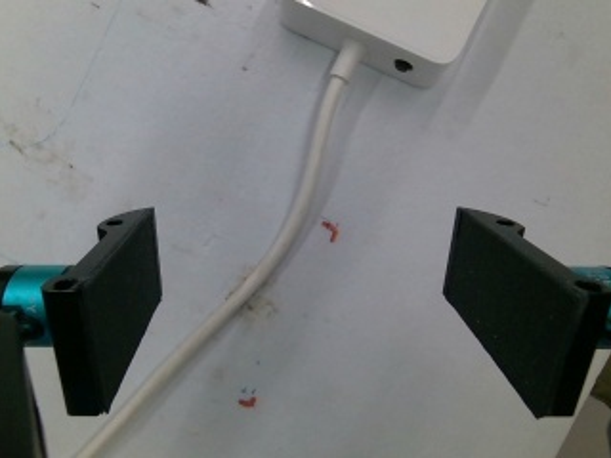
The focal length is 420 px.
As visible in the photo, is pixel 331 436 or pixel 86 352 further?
pixel 331 436

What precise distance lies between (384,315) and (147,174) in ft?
0.461

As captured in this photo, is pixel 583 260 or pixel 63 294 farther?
pixel 583 260

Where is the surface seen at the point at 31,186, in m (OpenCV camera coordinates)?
(-0.146, -0.023, 0.208)

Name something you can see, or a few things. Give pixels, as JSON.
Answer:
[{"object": "cable", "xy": [283, 250]}]

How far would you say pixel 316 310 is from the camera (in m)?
0.210

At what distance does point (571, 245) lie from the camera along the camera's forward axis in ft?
0.694

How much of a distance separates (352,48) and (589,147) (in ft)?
0.408

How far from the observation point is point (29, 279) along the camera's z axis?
0.251 ft

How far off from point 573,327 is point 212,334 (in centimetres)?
16.9

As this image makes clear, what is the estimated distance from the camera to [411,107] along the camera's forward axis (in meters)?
0.210

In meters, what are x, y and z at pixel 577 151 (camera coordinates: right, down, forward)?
(0.130, -0.037, 0.211)

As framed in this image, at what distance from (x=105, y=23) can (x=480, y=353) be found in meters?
0.255

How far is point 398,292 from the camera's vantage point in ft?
0.691

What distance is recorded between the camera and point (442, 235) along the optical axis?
0.211 m

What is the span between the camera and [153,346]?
0.687 ft

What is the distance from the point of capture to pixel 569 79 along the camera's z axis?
0.211 meters
